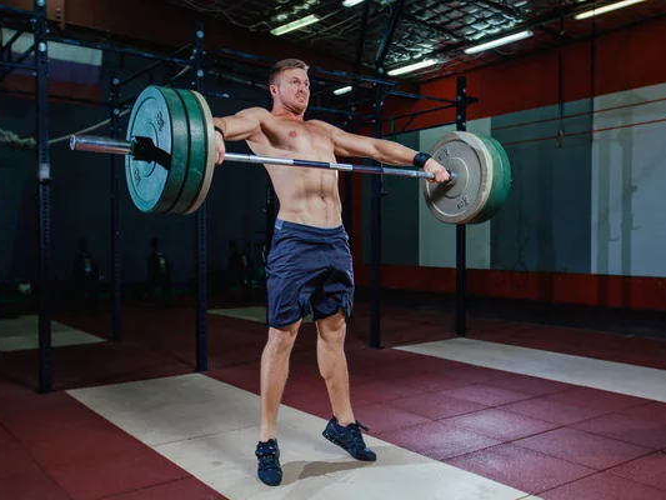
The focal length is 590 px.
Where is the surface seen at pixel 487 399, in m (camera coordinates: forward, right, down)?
(3.14, 0.81, 0.78)

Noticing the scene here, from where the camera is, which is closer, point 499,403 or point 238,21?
point 499,403

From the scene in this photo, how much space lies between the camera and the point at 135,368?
392 centimetres

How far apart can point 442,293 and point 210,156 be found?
6.27 meters

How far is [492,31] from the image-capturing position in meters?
6.41

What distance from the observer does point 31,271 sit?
7.56 m

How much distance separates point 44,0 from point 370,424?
2.90 meters

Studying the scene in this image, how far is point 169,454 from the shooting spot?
228 centimetres

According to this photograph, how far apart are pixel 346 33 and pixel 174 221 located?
379 cm

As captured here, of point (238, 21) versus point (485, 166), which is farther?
point (238, 21)

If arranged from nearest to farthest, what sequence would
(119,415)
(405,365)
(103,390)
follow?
(119,415)
(103,390)
(405,365)

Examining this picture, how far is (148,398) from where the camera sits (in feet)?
10.3

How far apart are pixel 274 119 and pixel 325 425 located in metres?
1.35

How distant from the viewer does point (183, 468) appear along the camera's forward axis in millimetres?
2129

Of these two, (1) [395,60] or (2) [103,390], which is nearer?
(2) [103,390]

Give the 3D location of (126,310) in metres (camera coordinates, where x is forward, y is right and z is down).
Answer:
(7.08, -2.48, 0.73)

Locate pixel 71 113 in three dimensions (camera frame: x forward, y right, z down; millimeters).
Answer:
(7823, -3474, -1820)

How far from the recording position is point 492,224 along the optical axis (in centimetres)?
722

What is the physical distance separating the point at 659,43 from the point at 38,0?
5.34m

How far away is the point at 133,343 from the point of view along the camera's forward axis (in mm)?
4882

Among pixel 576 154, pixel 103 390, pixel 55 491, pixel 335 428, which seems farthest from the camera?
pixel 576 154

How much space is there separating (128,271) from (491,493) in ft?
23.7

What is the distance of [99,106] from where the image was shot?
317 inches
